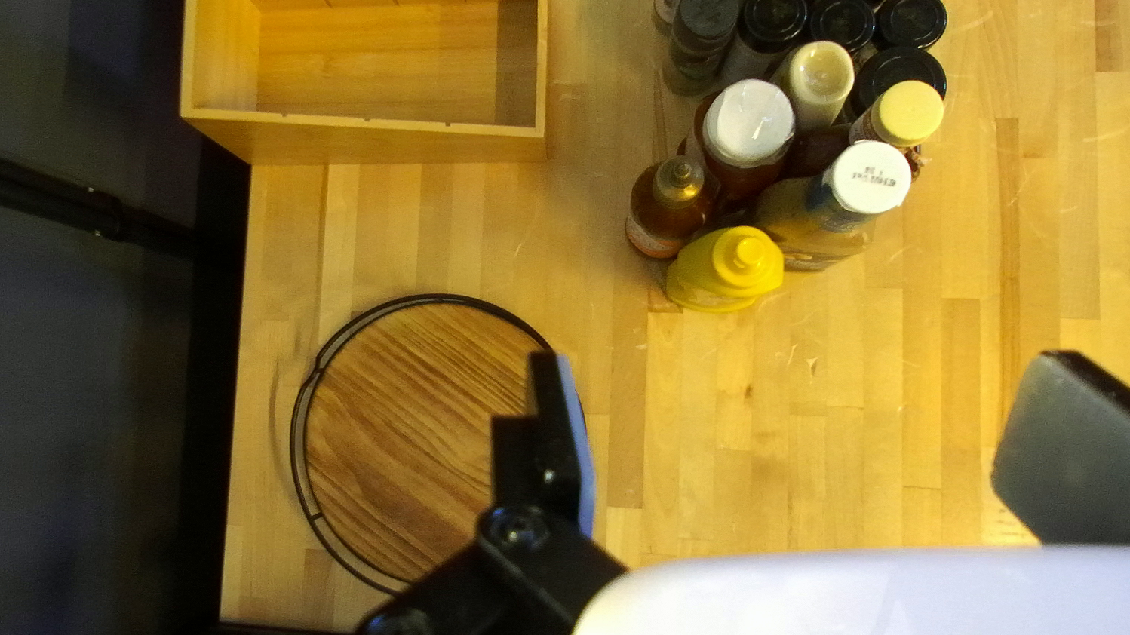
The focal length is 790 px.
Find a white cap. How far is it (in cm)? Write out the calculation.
Pixel: (751, 115)
Edges: (720, 158), (778, 88)
Size in pixels = sqrt((778 - 720)^2 + (158 - 88)^2) = 91 px
Real size: about 5.8 cm
Distance = focal length * real size / size in pixels = 790 * 5.8 / 91 = 50.4 cm
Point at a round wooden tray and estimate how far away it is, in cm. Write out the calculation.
Pixel: (419, 372)
Edges: (344, 566), (457, 295)
Size in pixels = sqrt((457 - 344)^2 + (566 - 295)^2) = 294 px
Real size: about 24.2 cm
Distance = focal length * real size / size in pixels = 790 * 24.2 / 294 = 65.0 cm
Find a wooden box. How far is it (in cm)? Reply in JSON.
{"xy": [364, 53], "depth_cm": 70.1}
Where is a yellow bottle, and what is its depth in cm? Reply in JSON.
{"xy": [726, 268], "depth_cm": 51.7}
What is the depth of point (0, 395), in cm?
63.9
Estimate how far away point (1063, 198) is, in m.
0.617
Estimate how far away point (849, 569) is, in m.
0.079
